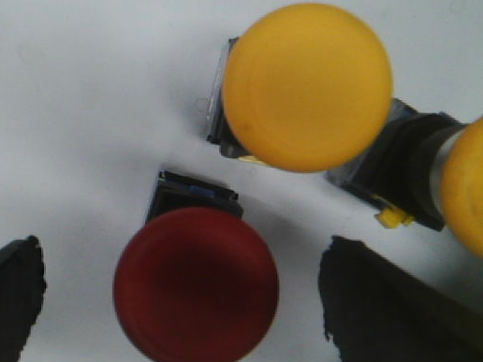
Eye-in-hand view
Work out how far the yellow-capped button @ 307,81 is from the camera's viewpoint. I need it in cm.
10.2 cm.
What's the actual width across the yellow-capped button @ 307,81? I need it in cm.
3.8 cm.
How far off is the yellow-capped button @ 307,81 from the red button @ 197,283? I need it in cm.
5.2 cm.
